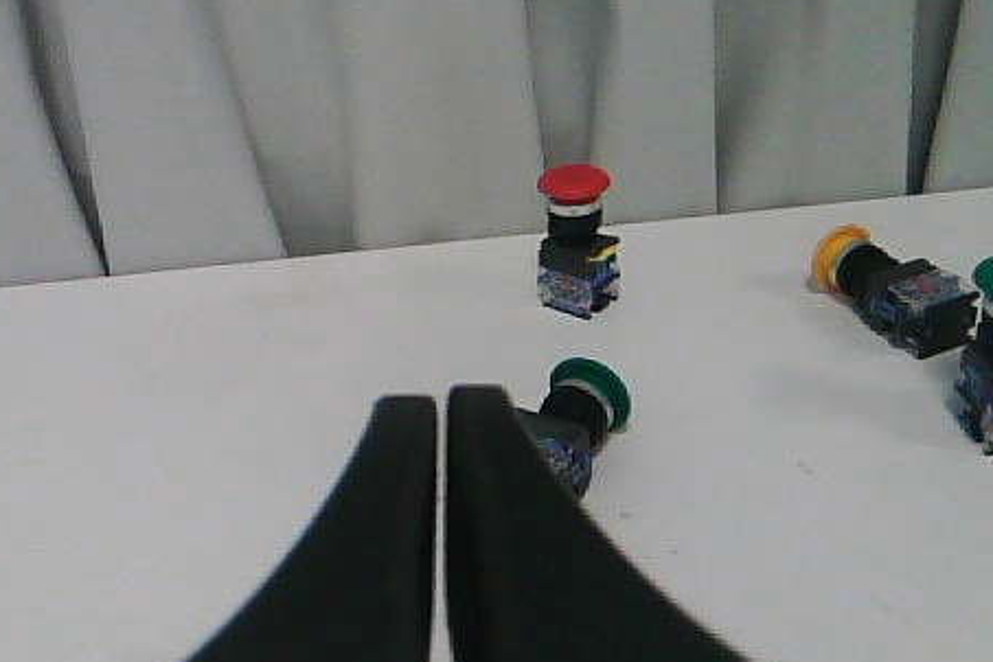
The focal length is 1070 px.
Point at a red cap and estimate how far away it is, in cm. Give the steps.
Pixel: (571, 185)
Opposite edges: (538, 185), (610, 185)
Size in the image = 610 - 538 = 72 px
Physical size ≈ 3.8 cm
Depth = focal length · physical size / size in the image = 1070 · 3.8 / 72 = 56.5 cm
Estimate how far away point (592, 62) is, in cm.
64.4
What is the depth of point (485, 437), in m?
0.10
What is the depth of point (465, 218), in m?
0.69
